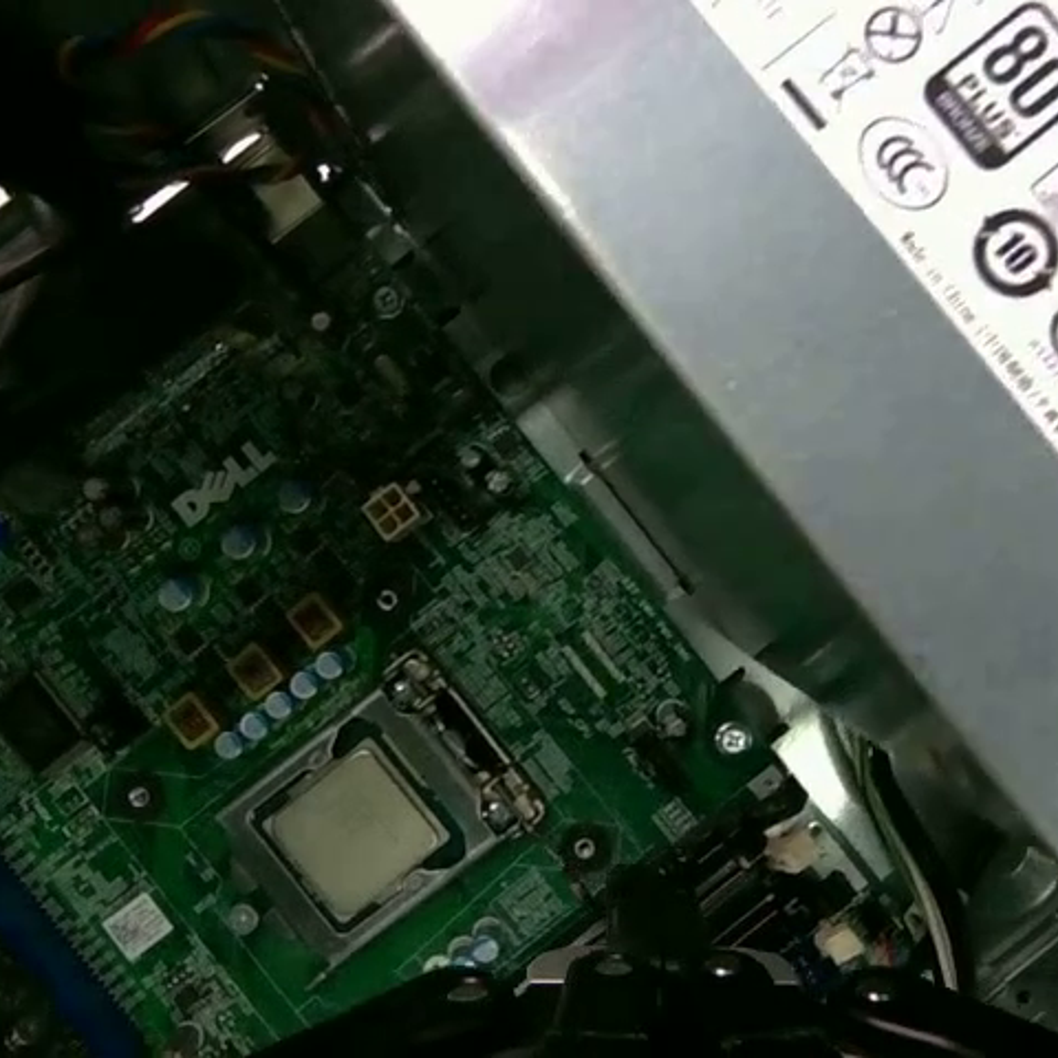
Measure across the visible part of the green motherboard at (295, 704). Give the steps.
Real span ≈ 15.8 cm
Endpoints: (38, 898), (575, 496)
Span in the image = √((575 - 38)² + (898 - 496)²) = 671 px
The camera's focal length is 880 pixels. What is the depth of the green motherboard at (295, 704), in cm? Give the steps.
Distance = focal length · real span / span in the image = 880 · 15.8 / 671 = 20.7 cm
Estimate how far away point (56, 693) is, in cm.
20.3
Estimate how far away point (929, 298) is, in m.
0.066
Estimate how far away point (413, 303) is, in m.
0.208
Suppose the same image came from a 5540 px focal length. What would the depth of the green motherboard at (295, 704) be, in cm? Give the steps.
Distance = focal length · real span / span in the image = 5540 · 15.8 / 671 = 130.5 cm
